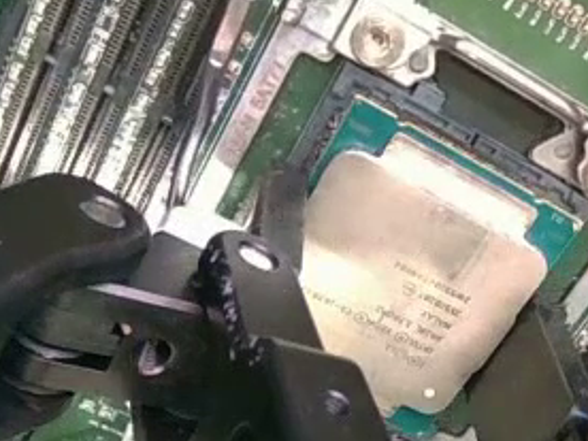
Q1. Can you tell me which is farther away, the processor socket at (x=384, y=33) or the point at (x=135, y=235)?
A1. Farther: the processor socket at (x=384, y=33)

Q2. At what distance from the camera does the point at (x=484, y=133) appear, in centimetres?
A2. Roughly 14.8 cm from the viewpoint.

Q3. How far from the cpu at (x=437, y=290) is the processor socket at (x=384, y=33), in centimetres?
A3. Best guess: 4.3 cm.

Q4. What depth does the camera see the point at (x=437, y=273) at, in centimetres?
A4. Maybe 14.1 cm.

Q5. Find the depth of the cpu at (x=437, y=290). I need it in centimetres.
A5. It's about 14.2 cm away.

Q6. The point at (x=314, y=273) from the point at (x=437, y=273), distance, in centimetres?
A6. The distance is about 2.1 cm.

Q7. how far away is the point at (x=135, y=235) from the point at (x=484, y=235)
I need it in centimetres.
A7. Estimated: 6.0 cm.

